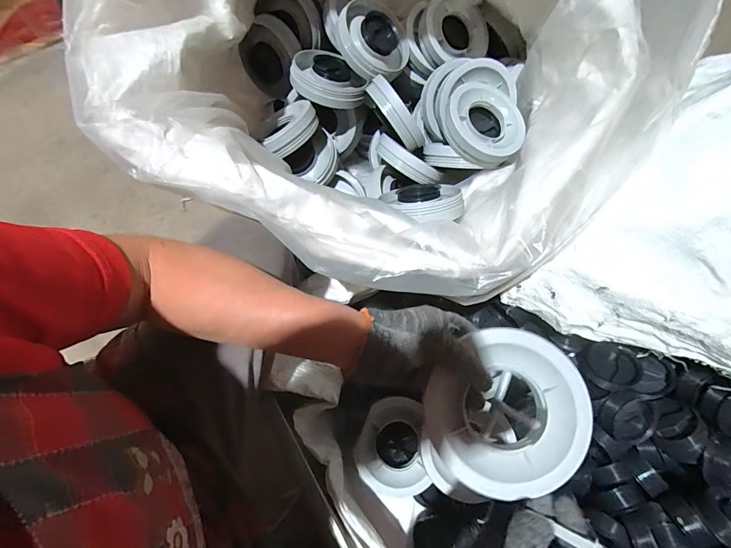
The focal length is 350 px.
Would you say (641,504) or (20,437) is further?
(641,504)

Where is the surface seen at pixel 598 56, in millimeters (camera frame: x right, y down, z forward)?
(318, -298, 479)

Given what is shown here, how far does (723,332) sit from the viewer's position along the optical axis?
39.4cm

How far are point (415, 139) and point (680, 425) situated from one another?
57.5 cm

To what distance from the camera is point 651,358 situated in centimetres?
51.6

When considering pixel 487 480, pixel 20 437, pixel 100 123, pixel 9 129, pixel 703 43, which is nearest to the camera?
pixel 20 437

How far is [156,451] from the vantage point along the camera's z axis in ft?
0.839

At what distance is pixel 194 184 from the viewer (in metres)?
0.341

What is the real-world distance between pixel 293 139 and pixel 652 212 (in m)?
0.493

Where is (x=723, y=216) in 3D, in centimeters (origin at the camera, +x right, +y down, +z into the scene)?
(40.2, -6.4, 39.3)

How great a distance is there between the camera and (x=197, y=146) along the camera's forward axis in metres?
0.356

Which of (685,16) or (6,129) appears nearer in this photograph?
(685,16)

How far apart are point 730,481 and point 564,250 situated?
1.292 ft

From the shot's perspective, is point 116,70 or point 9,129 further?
point 9,129

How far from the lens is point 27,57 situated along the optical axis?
1.186 meters

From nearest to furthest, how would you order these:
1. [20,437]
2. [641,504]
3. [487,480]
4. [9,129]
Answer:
[20,437] < [487,480] < [641,504] < [9,129]

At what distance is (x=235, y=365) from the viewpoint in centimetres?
37.0

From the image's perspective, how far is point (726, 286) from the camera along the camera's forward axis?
425 millimetres

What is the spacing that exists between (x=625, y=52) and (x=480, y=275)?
337mm

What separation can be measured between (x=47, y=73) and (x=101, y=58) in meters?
1.166

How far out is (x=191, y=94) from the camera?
14.92 inches

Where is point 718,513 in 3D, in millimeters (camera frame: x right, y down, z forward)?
(449, 305, 446)

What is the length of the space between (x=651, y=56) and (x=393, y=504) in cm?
73.3
